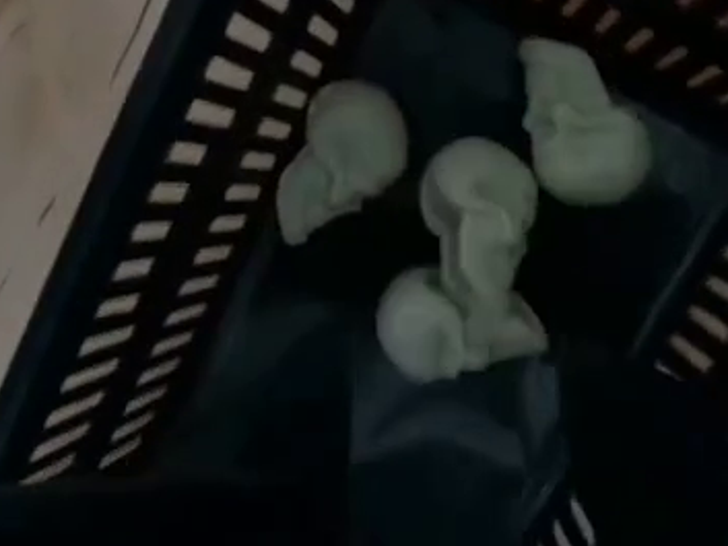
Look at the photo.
Give the 3D distance separating the point at x=304, y=456 and the point at x=541, y=402. Reply in plain English.
Around 3.6 inches, point to point.
Give the 3D distance separating the point at x=81, y=305 and the point at x=31, y=120. Reply in plain English.
Around 2.8 inches, point to point.
Give the 3D distance separating the point at x=353, y=149 and the point at x=528, y=332. Reply in plain English.
Around 1.9 inches, point to point.
depth from camera for the point at x=81, y=305
Reply in plain English.
Somewhere near 4.1 inches.
